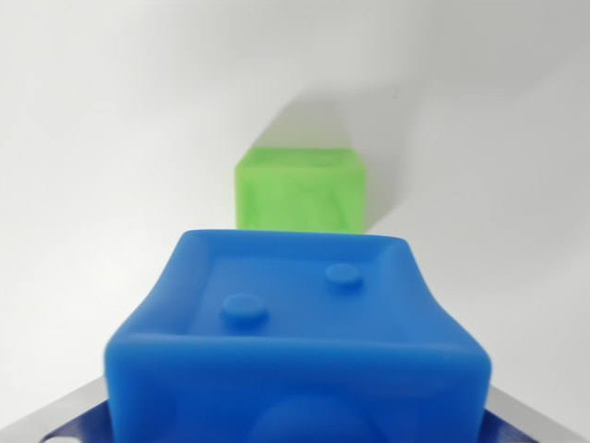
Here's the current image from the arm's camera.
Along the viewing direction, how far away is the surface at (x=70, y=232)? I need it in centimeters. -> 25.3 cm.
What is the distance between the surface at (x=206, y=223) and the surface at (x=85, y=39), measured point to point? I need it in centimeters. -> 10.4 cm.
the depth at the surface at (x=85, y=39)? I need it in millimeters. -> 226 mm.
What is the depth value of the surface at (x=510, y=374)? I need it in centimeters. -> 27.3 cm.
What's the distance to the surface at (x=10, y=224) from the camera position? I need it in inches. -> 9.9 in.
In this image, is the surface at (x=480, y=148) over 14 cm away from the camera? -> Yes.
